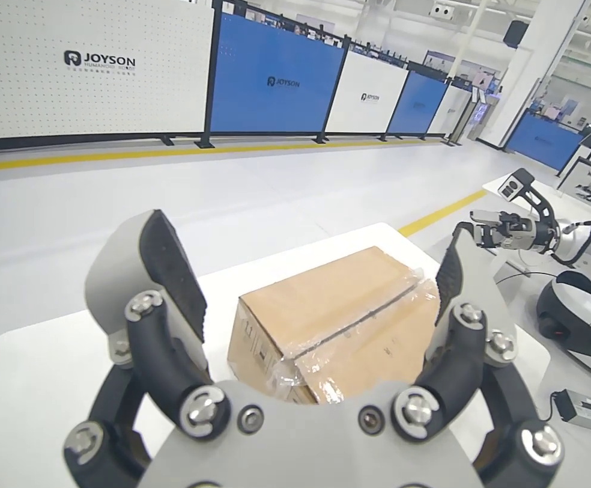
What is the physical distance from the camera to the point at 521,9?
421.7 cm

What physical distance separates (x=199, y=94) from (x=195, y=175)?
0.682m

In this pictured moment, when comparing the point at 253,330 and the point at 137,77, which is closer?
the point at 253,330

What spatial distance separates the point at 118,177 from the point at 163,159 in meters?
0.403

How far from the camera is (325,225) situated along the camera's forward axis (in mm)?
1999

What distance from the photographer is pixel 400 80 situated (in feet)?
11.120

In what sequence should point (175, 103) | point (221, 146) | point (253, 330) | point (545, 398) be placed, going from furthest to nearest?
point (221, 146) > point (175, 103) > point (545, 398) > point (253, 330)

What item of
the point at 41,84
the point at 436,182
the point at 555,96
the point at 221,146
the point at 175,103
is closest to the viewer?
the point at 41,84

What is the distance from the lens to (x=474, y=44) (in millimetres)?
4881

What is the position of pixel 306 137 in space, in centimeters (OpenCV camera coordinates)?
(12.3, -122.9, 322.5)

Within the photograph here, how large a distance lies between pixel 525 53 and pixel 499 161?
179.5 cm

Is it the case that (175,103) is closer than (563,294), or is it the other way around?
(563,294)

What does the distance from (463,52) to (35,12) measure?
621.4 centimetres

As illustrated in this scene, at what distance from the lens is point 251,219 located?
6.072 feet

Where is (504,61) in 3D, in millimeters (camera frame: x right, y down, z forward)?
(3919, -3431, 4708)

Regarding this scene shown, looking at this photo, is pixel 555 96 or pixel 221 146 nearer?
pixel 221 146

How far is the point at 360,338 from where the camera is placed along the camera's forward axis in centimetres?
38.2

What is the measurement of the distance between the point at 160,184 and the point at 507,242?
6.338 feet

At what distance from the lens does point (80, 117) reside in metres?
1.831

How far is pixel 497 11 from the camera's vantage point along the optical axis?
14.477 ft

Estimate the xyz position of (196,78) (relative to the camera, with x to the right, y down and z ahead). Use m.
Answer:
(-0.755, -1.247, 2.070)

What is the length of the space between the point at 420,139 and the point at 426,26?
8.862 ft

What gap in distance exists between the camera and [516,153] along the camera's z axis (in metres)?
5.188
